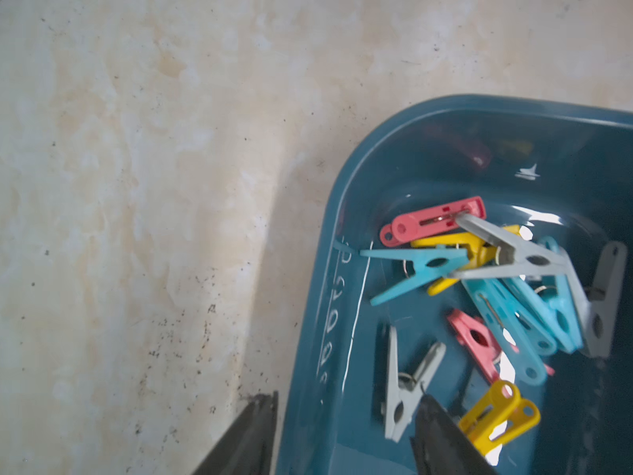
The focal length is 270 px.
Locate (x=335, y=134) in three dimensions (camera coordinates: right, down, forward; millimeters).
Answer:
(12, -57, 162)

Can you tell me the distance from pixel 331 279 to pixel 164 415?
14.8 centimetres

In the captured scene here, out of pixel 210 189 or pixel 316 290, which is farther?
pixel 210 189

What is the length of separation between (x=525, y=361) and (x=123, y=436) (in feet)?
0.79

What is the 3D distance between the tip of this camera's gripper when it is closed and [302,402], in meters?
0.01

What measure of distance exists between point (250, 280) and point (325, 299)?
78mm

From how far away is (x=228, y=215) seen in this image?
0.555 ft

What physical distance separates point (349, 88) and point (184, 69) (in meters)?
0.11

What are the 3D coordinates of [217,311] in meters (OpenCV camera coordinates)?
(-0.060, 0.043, 0.166)

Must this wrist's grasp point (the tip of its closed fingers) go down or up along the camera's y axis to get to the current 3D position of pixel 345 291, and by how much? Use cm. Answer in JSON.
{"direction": "up", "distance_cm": 2.8}

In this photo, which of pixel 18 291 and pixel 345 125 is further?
pixel 18 291

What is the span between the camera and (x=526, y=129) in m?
0.09

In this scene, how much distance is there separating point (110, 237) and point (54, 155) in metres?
0.07

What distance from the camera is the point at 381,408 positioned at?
0.14 m

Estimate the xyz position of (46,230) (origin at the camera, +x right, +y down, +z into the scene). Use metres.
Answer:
(-0.178, -0.004, 0.190)

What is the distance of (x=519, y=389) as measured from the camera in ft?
0.43

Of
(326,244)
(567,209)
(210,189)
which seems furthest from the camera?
(210,189)

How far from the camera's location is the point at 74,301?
0.18 meters

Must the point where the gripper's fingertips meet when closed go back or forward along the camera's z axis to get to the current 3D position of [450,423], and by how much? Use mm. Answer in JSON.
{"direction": "back", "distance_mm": 21}

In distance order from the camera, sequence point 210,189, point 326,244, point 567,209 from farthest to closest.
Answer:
point 210,189 > point 567,209 > point 326,244

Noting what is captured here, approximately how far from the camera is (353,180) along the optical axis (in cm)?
9.6

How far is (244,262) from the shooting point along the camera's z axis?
0.542 ft

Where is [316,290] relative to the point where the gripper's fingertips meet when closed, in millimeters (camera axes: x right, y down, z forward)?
(-6, -37, 1)

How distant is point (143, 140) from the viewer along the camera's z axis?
0.18 m

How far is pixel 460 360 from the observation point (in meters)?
0.14

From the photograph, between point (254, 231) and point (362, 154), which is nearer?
point (362, 154)

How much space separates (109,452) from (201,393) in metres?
0.07
